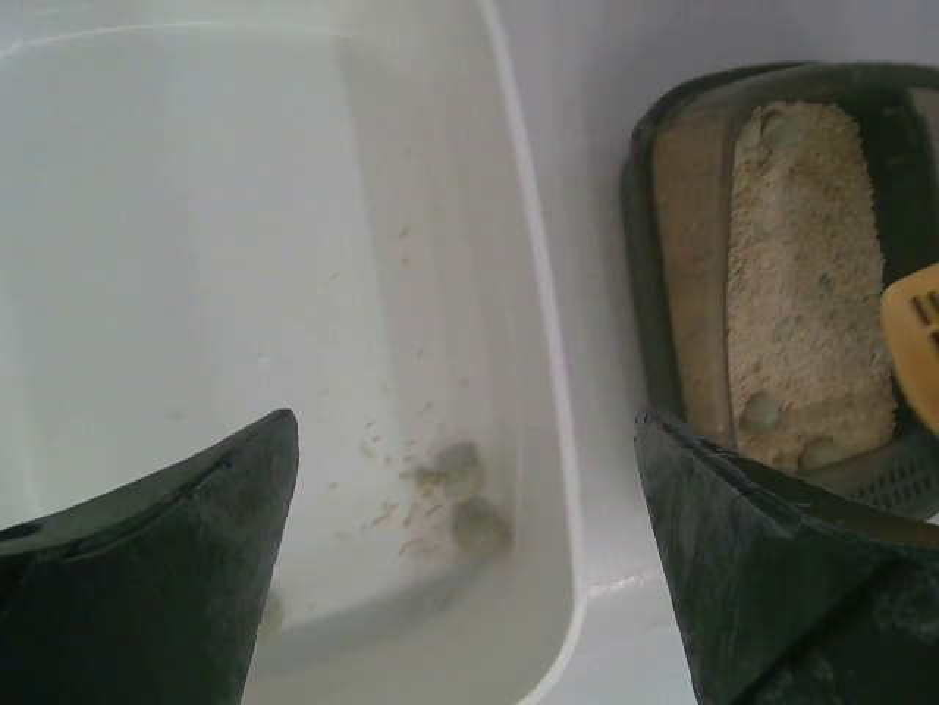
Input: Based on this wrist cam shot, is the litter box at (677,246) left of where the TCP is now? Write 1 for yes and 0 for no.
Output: 0
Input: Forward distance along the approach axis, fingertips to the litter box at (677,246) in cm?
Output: 20.5 centimeters.
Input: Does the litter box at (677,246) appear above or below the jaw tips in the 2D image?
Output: Above.
